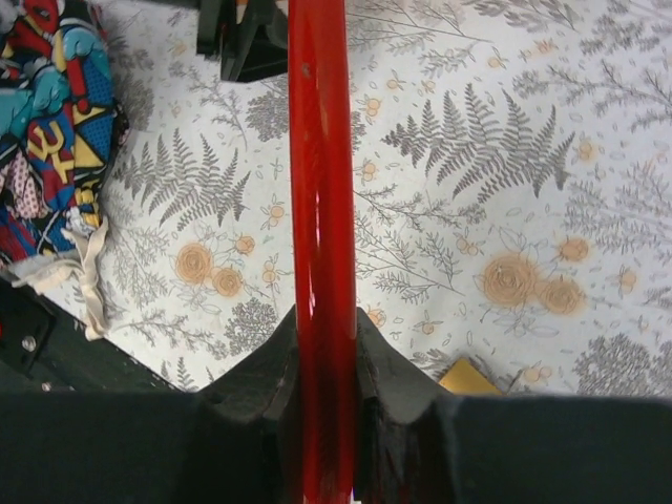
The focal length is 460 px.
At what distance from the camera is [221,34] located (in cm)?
28.3

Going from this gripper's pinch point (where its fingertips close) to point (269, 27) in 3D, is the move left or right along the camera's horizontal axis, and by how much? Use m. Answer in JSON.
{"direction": "left", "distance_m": 0.033}

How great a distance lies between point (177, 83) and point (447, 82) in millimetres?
270

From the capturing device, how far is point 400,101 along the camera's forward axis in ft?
1.345

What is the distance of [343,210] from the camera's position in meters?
0.097

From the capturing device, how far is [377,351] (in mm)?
101

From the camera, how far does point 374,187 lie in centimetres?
40.9

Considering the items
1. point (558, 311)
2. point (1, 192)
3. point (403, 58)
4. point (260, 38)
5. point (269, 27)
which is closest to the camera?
point (269, 27)

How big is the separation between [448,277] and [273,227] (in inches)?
6.54

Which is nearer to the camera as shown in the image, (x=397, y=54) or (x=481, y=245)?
(x=481, y=245)

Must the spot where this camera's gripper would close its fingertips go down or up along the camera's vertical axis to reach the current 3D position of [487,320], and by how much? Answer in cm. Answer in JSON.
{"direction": "down", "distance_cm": 3.7}

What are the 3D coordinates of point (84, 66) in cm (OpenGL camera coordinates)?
(-23.0, 16.9, -41.1)

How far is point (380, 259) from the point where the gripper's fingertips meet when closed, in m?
0.256

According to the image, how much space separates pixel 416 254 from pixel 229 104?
0.775 feet

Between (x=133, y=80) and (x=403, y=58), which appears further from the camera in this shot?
(x=133, y=80)

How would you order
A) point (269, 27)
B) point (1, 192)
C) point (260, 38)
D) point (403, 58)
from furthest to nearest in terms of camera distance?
1. point (1, 192)
2. point (403, 58)
3. point (260, 38)
4. point (269, 27)

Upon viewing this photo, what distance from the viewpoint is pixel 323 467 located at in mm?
100

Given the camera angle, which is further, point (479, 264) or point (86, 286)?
point (86, 286)

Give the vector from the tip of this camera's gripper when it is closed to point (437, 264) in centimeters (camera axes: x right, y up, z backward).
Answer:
(8.9, 1.0, -24.1)

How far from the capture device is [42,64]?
1.429 ft

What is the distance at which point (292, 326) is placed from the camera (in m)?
0.118

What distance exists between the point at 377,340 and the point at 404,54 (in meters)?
0.369

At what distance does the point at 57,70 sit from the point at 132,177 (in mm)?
118

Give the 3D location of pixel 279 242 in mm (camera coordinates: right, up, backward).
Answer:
(-52, 9, -425)

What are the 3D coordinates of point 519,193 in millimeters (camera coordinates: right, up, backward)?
(153, 48, -380)

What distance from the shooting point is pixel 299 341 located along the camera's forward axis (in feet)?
0.333

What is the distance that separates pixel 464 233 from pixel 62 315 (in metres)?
0.418
